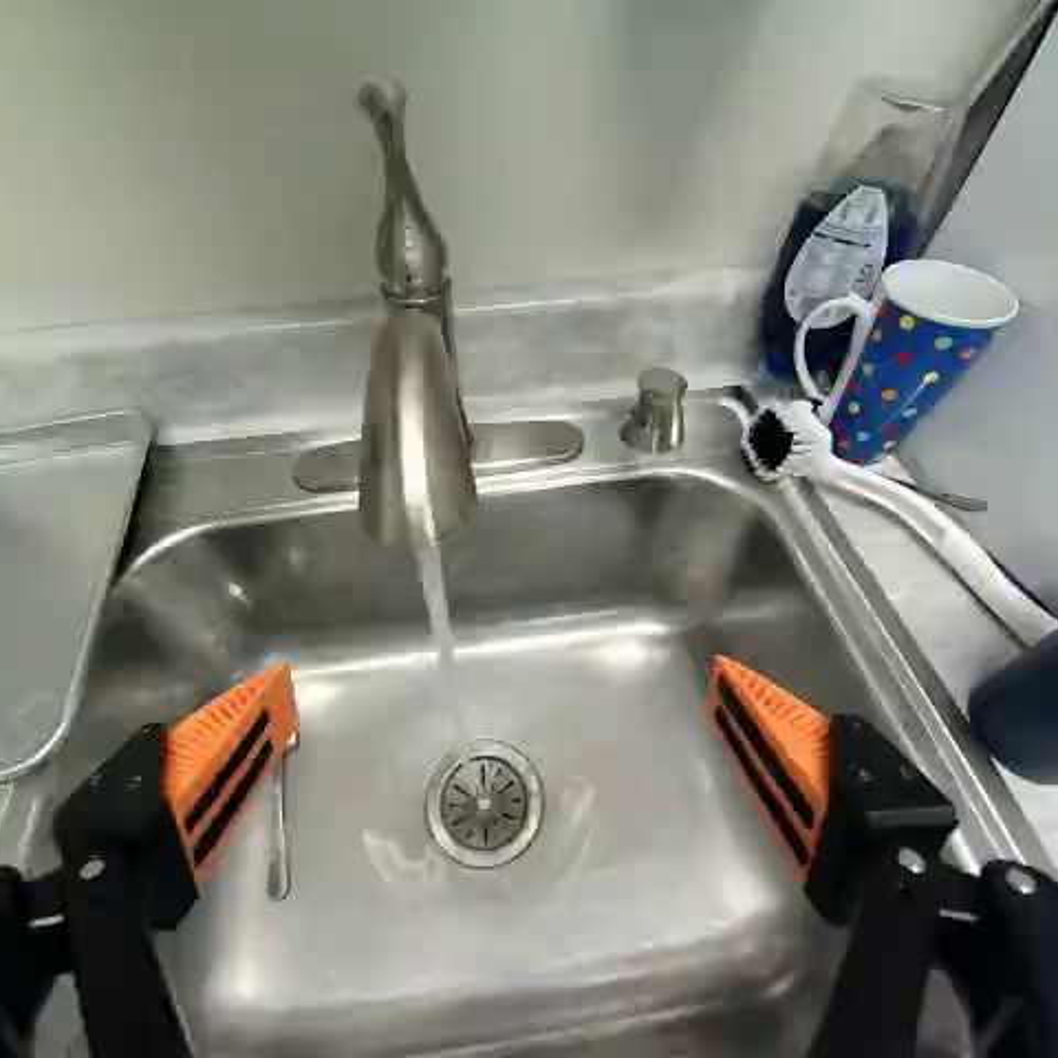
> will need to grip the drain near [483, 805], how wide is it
4.4 in
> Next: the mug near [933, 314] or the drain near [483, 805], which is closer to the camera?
the mug
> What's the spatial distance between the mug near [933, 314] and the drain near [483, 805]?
21.3 in
